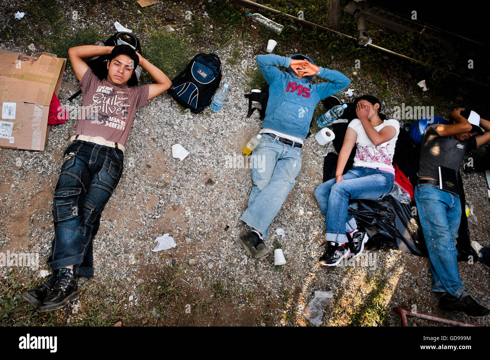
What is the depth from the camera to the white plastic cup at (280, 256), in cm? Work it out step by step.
Opposite edges: (280, 248), (280, 265)
Actual size parallel to the image plane ≈ 22.7 cm
Size in the image = 265 - 248 = 17 px
Focal length ≈ 270 px
Depth = focal length × actual size / size in the image = 270 × 22.7 / 17 = 360.5 cm
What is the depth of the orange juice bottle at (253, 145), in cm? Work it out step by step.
Opposite edges: (260, 134), (244, 154)
Actual size parallel to the image plane ≈ 37.4 cm
Size in the image = √((260 - 244)² + (154 - 134)²) = 26 px
Depth = focal length × actual size / size in the image = 270 × 37.4 / 26 = 388.4 cm
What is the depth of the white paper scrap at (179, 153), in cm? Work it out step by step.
Opposite edges: (172, 145), (185, 158)
Actual size parallel to the image plane ≈ 24.4 cm
Size in the image = √((185 - 172)² + (158 - 145)²) = 18 px
Depth = focal length × actual size / size in the image = 270 × 24.4 / 18 = 366.0 cm
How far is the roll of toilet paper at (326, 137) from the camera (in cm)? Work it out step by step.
Opposite edges: (317, 141), (332, 130)
Actual size parallel to the image plane ≈ 28.8 cm
Size in the image = √((332 - 317)² + (141 - 130)²) = 19 px
Depth = focal length × actual size / size in the image = 270 × 28.8 / 19 = 409.3 cm
